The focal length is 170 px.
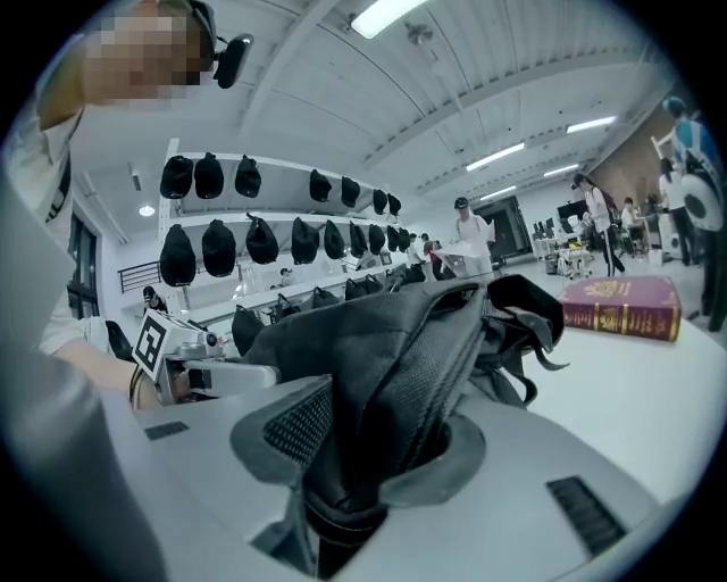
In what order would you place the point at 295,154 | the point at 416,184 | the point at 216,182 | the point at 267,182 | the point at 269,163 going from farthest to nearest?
the point at 416,184 → the point at 295,154 → the point at 267,182 → the point at 269,163 → the point at 216,182

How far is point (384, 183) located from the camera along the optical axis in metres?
3.164

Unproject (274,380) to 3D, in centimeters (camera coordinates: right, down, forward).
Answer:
(-8.1, 8.1, 14.1)

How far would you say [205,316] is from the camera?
0.556 metres

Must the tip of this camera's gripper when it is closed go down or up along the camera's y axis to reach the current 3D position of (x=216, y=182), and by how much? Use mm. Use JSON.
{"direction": "up", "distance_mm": 602}

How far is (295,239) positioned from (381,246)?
757 millimetres

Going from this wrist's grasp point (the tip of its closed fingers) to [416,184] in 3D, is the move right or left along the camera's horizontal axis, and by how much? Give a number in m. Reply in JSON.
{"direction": "right", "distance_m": 1.334}

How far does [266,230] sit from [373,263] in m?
1.161

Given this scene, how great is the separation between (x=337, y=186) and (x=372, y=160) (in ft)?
5.317

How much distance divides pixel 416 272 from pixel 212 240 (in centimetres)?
159.2

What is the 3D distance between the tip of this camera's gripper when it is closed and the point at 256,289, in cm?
83.1

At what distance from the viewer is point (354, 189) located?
1243mm

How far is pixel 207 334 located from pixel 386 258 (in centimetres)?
177.8

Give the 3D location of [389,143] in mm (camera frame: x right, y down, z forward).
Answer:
(420, -2271, 2108)

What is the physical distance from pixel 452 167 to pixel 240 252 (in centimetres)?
436.3

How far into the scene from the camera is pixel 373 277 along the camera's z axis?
4.131 feet

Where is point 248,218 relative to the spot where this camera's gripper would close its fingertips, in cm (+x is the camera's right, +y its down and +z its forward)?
(-56.3, -42.8, 62.8)

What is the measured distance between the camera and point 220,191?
2.163ft

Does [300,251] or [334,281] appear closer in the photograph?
[300,251]

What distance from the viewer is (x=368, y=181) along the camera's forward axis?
2.899m

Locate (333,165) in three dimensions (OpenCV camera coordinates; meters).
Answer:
(-0.445, -2.034, 2.345)

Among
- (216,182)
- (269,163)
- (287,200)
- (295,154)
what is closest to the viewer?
(216,182)

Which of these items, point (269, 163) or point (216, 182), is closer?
point (216, 182)

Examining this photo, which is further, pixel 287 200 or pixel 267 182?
pixel 287 200

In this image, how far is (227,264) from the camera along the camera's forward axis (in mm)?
630

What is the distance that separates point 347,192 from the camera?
1.242m

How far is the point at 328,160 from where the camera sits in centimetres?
220.9
